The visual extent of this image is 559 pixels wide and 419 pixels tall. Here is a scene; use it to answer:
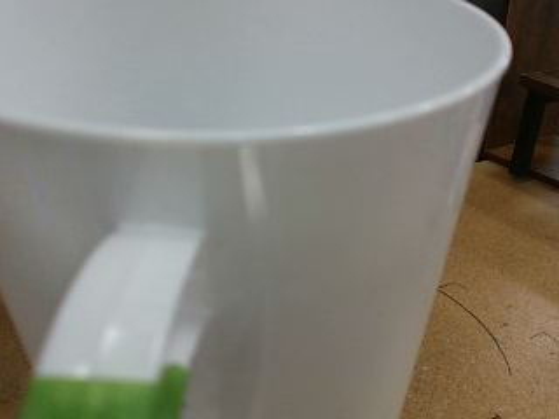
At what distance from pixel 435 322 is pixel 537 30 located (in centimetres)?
58.9

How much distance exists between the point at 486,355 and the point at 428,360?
0.051 metres

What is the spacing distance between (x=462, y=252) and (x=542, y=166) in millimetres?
320

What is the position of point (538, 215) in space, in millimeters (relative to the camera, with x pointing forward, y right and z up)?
(705, 328, -9)

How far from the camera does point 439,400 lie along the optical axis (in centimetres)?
41.8

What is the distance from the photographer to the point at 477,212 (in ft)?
2.340

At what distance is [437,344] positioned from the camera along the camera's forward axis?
477 millimetres

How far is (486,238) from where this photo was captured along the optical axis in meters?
0.651

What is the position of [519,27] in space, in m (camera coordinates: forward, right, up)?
(0.848, 0.364, 0.286)

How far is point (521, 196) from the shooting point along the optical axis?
760 mm

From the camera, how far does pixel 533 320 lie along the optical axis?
0.507m

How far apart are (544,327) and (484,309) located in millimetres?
53

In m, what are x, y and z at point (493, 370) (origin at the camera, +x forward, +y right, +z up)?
(0.447, 0.170, -0.134)

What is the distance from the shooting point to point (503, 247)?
2.068 ft

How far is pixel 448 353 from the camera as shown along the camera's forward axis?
466 millimetres

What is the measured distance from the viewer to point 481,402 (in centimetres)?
41.7

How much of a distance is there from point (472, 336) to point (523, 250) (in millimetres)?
186

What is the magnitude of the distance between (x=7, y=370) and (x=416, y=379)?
33.7 cm
